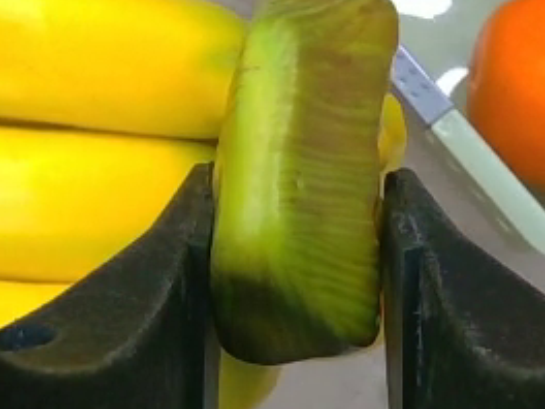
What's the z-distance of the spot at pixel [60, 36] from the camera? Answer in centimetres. 16 cm.
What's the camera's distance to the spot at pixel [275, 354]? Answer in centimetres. 12 cm.
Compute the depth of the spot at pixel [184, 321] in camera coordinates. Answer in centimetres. 8 cm.
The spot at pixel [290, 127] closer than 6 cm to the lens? No.
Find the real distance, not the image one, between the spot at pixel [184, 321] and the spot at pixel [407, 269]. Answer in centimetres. 3 cm.
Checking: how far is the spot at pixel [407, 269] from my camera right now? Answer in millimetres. 99 mm.
